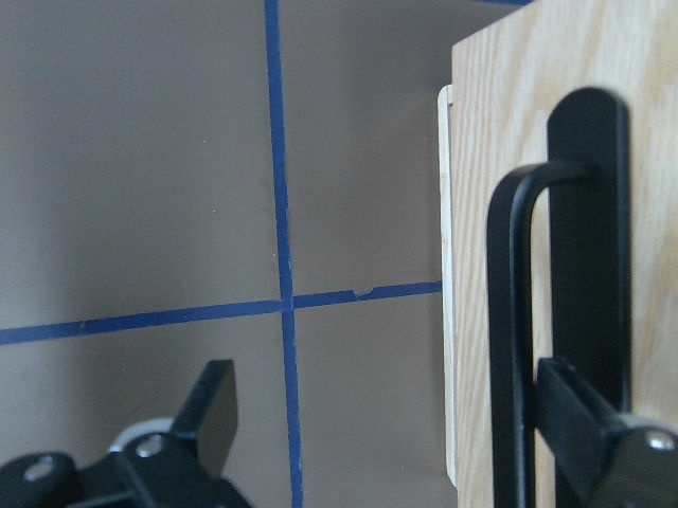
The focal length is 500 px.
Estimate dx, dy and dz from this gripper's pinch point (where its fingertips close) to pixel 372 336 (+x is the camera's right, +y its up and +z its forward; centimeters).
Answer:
(0.8, -2.9, 24.3)

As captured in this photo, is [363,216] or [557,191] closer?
[557,191]

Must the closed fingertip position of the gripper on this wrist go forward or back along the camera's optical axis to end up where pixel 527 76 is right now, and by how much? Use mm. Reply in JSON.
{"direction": "forward", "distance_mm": 39}

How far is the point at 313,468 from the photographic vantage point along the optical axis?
1.309ft

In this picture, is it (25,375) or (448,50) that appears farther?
(448,50)

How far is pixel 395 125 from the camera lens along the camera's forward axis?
0.388 metres

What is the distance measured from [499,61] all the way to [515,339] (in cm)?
13.3

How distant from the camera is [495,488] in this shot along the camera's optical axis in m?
0.154

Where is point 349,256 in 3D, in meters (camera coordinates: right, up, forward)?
(0.001, -0.003, 0.389)

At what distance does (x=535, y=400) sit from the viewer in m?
0.141

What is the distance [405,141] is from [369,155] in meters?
0.032

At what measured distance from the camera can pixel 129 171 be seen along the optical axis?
333 mm

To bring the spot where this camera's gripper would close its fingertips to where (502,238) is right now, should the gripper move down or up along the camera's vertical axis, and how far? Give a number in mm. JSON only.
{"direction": "up", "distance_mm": 43}

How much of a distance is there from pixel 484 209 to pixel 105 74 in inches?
10.14

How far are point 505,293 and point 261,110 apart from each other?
26.4 cm

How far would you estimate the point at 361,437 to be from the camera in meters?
0.410

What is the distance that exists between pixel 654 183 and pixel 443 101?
0.264 meters

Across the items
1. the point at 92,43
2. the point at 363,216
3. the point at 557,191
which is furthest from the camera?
the point at 363,216

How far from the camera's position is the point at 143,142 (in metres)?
0.333

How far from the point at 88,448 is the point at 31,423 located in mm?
40

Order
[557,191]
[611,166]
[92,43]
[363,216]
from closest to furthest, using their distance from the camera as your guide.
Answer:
[611,166], [557,191], [92,43], [363,216]

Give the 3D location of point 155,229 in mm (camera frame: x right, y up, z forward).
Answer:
(-133, 16, 342)

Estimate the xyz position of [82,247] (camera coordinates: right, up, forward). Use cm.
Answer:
(-17.6, 0.3, 32.9)

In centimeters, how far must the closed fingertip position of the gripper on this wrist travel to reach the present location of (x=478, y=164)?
12.3

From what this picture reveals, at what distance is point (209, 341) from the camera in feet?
1.186

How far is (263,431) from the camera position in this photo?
382 millimetres
